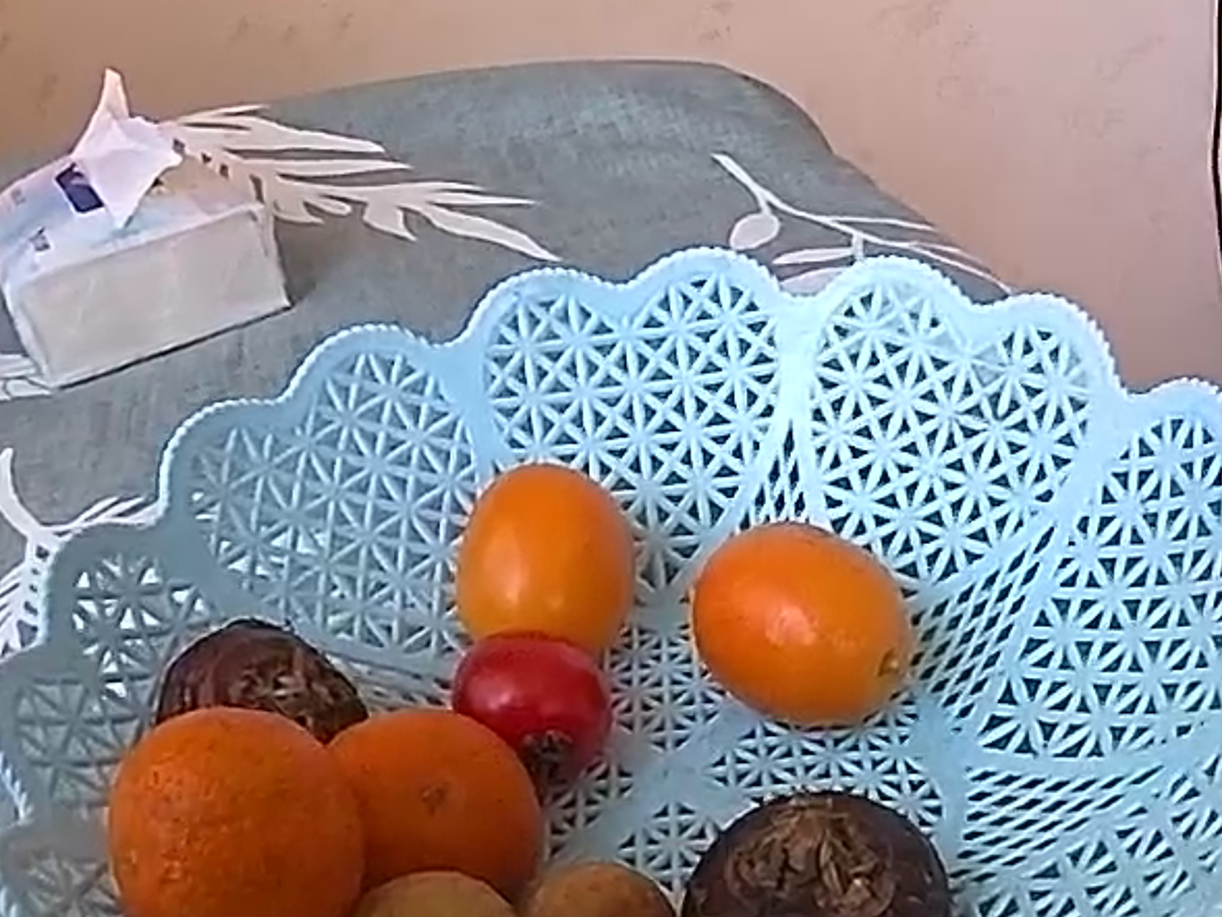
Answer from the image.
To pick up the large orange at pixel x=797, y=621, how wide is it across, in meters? 0.041 meters
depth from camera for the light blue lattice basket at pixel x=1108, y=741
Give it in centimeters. 19.5 centimeters
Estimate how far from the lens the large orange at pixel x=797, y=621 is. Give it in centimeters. 21.6 centimeters
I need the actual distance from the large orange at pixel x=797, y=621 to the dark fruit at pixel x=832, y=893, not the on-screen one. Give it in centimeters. 6.0 centimeters
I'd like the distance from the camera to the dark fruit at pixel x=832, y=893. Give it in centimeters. 17.0 centimeters
